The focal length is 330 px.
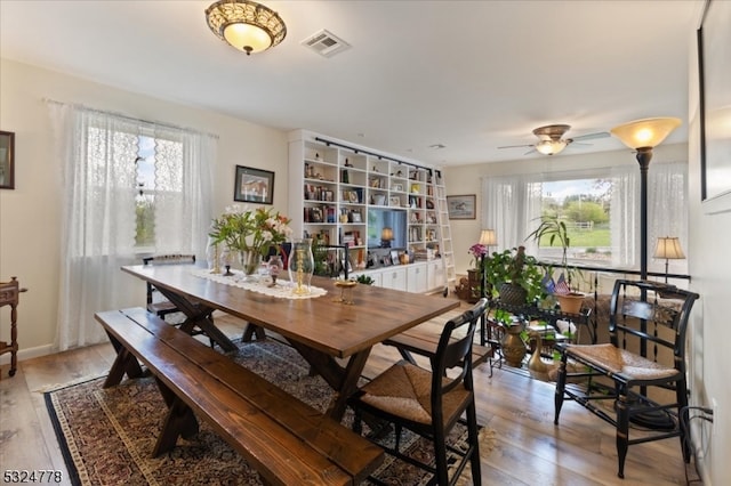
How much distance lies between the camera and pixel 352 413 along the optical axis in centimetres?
209

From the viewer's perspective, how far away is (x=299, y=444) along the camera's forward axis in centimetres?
109

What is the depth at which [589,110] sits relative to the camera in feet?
11.6

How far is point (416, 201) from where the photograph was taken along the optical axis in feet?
21.6

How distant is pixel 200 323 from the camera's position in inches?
111

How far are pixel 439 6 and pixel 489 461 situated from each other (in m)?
2.49

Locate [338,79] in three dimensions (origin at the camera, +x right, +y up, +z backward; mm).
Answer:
(-233, 1425, -2904)

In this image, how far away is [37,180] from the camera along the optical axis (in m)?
2.83

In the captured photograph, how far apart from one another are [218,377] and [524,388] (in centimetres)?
210

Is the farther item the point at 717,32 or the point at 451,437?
the point at 451,437

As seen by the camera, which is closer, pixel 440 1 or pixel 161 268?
pixel 440 1

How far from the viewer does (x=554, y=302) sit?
256cm

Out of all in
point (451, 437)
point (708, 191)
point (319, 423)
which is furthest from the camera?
point (451, 437)

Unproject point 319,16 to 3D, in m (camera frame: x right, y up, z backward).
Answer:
(-0.28, 1.39, -2.05)

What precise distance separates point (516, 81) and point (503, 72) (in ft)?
0.80

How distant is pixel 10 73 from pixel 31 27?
0.78m

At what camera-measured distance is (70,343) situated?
3.00 metres

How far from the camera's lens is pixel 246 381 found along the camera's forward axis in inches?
59.0

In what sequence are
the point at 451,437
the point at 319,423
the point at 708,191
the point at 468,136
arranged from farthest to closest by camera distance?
the point at 468,136
the point at 451,437
the point at 708,191
the point at 319,423

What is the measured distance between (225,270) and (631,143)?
3066 millimetres

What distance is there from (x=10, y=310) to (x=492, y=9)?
420 cm

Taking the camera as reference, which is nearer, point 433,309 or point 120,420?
point 433,309

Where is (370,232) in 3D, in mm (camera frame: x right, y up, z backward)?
(86, 182, -5590)
